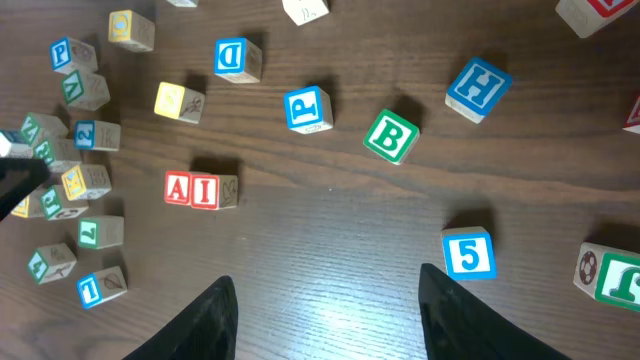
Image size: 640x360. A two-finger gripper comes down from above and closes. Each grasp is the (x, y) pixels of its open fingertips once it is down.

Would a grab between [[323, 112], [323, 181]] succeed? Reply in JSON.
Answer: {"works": false, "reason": "finger_hits_object"}

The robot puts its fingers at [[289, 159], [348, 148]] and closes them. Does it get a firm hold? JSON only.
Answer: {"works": false, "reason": "misses"}

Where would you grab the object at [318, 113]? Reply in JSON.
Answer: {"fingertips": [[284, 119], [343, 107]]}

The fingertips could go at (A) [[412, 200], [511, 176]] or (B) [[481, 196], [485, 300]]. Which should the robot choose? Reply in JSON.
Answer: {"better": "B", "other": "misses"}

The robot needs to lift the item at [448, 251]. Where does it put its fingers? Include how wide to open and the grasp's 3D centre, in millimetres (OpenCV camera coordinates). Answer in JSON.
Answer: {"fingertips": [[428, 253], [505, 245]], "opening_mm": 52, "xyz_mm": [109, 52, 236]}

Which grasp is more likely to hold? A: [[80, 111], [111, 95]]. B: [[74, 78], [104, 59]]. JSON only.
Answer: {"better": "A", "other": "slips"}

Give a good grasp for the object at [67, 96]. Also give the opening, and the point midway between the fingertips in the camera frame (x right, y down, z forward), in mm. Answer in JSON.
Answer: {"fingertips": [[77, 122], [111, 61]], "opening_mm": 83, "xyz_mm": [-251, -97, 362]}

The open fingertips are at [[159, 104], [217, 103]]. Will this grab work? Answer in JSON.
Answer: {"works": true}

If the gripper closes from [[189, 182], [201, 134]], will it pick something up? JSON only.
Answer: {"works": false, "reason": "misses"}

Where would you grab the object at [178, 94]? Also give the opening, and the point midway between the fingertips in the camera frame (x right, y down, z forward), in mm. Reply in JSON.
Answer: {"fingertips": [[184, 130], [196, 82]], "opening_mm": 49, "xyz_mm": [-124, -70, 318]}

